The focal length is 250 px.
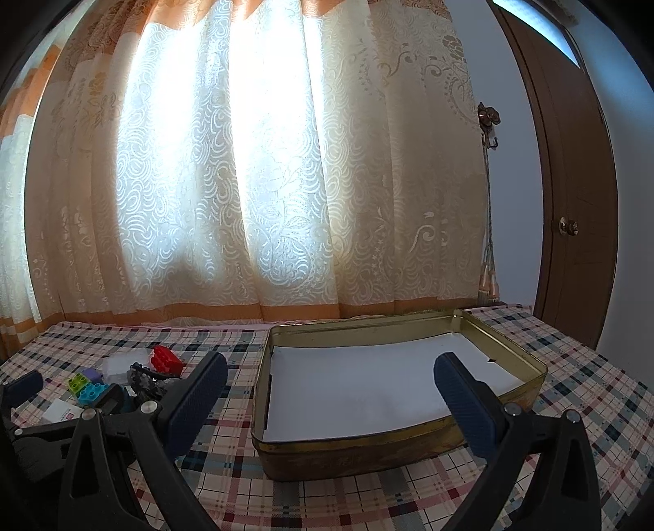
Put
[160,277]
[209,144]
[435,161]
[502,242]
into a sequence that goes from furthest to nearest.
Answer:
[502,242] > [160,277] > [435,161] > [209,144]

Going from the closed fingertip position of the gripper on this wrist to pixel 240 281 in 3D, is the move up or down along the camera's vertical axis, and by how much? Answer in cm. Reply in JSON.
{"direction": "up", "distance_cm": 3.7}

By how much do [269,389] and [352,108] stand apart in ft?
1.46

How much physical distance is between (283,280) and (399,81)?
0.42m

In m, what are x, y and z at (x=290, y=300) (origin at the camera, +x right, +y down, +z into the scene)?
(-0.071, 0.034, 0.444)

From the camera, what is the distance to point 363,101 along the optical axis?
0.35 metres

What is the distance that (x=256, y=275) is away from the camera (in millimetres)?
432

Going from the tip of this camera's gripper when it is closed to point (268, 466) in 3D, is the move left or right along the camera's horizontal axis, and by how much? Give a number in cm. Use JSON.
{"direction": "left", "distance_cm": 4.6}

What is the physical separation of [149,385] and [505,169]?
2.613 ft

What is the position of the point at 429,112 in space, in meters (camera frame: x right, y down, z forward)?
(0.179, -0.304, 0.351)

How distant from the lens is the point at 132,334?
0.37 m

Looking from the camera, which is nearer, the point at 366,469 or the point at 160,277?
the point at 366,469

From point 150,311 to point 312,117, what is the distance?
475mm

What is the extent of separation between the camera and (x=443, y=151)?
378mm

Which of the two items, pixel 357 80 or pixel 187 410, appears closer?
pixel 187 410

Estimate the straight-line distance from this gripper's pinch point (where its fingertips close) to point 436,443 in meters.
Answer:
0.13

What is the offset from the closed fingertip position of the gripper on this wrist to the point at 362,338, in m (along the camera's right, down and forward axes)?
(0.045, 0.044, 0.217)

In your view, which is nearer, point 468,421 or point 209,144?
point 468,421

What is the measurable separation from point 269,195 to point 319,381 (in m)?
0.29

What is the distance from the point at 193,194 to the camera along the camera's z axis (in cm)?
37.2

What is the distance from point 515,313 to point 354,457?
18.72 inches

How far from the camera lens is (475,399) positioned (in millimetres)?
68

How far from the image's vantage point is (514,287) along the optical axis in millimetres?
562

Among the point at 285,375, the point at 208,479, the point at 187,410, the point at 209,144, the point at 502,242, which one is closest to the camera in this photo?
the point at 187,410

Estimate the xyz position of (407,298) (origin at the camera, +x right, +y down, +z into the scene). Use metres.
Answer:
(0.150, 0.033, 0.470)

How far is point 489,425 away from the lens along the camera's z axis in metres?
0.06

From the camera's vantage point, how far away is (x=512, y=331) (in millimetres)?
355
